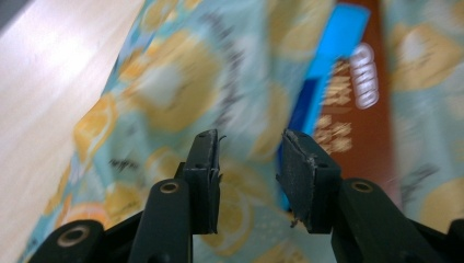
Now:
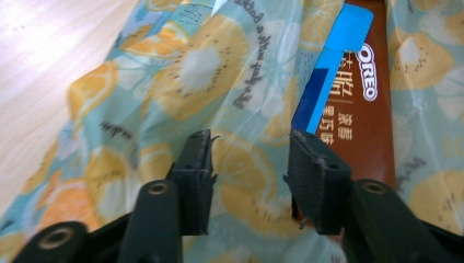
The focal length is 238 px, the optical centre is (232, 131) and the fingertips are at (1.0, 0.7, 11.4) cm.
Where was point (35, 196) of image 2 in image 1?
[53, 218]
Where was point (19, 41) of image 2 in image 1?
[38, 68]
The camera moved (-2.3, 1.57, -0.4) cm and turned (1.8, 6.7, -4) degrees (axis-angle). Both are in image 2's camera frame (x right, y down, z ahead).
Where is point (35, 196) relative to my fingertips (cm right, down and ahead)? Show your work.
Same point in image 1: (53, 218)
Lens distortion: small
With the camera's turn undone = (53, 218) rotated by (-1.8, -6.7, 4) degrees = (-5, 221)
Disparity in x = -5 − 35 = -40 px
Pixels from centre = -5 − 232 = -237 px
Depth = (focal length × move right − pixels from centre × move ahead) / disparity = (238 × (-2.3) − (-237) × (-0.4)) / (-40) = (-547.4 − 94.8) / (-40) = -642.2 / (-40) = 16.1 cm
Right of the camera = (x − centre x) × depth / focal length = (35 − 232) × 16.1 / 238 = -13.3 cm
Down from the camera = (y − centre y) × depth / focal length = (196 − 131) × 16.1 / 238 = 4.4 cm
From the fingertips = (right, down, depth) − fingertips = (-13.3, 4.4, 16.1) − (1.0, 0.7, 11.4) = (-14.3, 3.7, 4.7) cm
Would closing now pinch that exact spot? no
